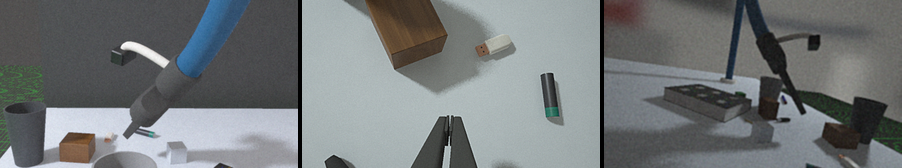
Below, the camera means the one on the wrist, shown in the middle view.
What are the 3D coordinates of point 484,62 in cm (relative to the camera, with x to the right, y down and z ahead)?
(3.8, -2.4, 23.0)

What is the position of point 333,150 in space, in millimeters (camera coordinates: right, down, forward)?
(-101, 58, 180)

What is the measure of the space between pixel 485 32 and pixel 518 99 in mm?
87

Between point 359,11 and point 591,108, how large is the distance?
289 mm

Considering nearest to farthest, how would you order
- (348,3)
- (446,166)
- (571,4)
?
1. (446,166)
2. (348,3)
3. (571,4)

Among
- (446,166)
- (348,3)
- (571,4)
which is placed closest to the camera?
(446,166)

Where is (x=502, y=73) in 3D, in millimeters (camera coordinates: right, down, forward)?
(59, -12, 231)

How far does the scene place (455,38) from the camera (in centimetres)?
23.0

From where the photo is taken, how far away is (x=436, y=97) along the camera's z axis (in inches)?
8.22

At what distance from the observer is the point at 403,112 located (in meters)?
0.199

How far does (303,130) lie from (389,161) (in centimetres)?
7.7

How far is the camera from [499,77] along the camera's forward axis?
229 millimetres

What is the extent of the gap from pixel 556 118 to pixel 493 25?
0.133 m

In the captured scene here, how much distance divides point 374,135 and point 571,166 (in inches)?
8.38

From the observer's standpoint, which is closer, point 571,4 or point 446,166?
point 446,166

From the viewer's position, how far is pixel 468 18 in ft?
0.788

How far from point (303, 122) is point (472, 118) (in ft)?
0.500

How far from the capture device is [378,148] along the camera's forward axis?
18.7 cm

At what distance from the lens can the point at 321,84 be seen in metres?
0.192

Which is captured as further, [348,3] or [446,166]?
[348,3]

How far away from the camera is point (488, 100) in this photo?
0.219 meters

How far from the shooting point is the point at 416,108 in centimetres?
20.2
